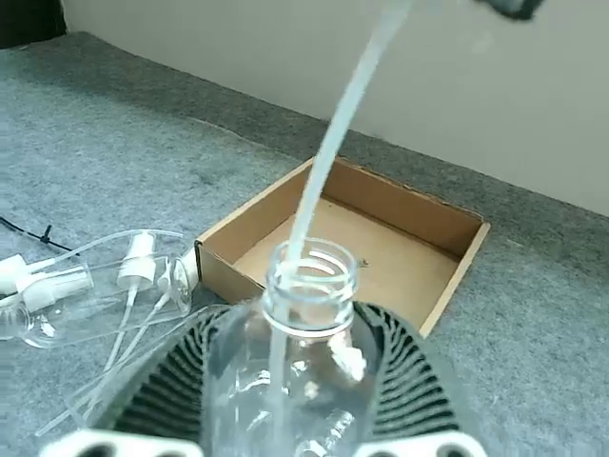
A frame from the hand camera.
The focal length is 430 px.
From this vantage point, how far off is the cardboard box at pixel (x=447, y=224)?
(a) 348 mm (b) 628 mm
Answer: (a) 348 mm
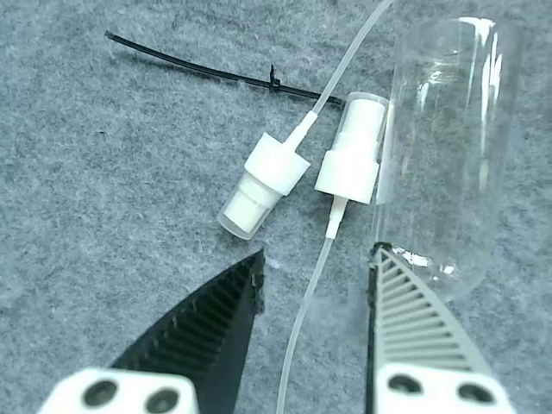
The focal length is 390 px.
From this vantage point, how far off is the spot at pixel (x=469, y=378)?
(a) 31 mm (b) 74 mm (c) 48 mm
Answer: (b) 74 mm
